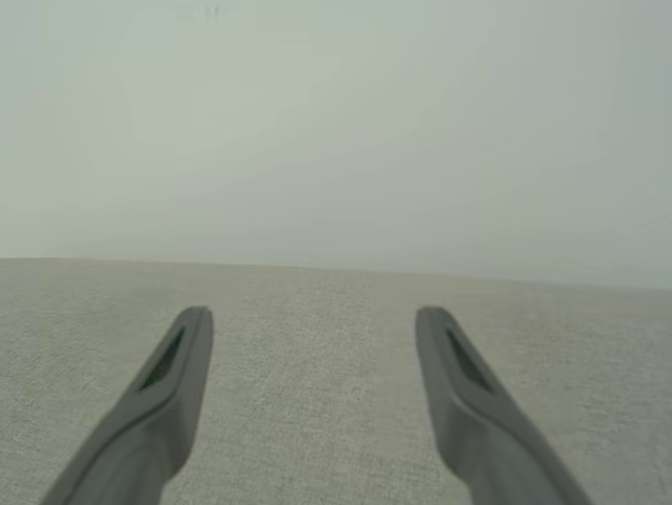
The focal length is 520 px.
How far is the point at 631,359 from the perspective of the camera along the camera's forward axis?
0.330 meters

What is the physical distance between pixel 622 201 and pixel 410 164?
236 mm

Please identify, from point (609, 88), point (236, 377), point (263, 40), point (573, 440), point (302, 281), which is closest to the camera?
point (573, 440)

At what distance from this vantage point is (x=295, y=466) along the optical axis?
0.843 ft

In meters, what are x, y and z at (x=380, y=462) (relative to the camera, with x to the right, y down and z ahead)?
(0.022, 0.108, 0.257)

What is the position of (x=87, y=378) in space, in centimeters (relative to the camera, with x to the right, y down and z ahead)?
(-17.4, 8.8, 33.9)

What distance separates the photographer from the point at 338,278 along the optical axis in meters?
0.476

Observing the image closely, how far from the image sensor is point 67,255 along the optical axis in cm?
85.5

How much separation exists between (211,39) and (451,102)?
0.994 ft

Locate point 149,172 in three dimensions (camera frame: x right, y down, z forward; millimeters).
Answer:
(-274, -116, 740)

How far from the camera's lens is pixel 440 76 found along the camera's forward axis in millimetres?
584

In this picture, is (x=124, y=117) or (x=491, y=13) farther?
(x=124, y=117)

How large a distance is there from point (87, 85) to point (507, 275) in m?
0.626

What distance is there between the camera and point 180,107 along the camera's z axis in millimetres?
687

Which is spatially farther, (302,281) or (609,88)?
(609,88)

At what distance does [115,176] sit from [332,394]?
59.6 cm

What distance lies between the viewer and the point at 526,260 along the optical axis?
24.83 inches

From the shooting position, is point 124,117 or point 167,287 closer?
point 167,287

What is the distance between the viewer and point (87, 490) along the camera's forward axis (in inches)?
2.55

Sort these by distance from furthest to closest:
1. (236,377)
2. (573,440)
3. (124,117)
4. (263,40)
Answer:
(124,117) → (263,40) → (236,377) → (573,440)

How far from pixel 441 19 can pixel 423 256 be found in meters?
0.271

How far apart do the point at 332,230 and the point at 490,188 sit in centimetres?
20.4

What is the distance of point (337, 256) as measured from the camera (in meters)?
0.700
